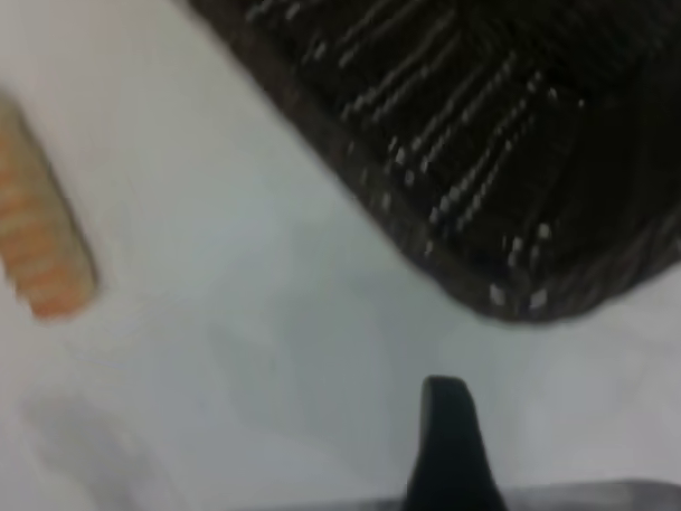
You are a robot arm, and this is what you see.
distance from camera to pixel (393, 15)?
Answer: That's 24.4 centimetres.
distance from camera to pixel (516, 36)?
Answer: That's 25.9 centimetres.
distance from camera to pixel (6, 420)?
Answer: That's 64.7 centimetres.
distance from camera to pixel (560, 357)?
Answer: That's 31.2 centimetres.
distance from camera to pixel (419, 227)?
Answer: That's 20.6 centimetres.
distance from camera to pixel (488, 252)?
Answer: That's 20.3 centimetres.
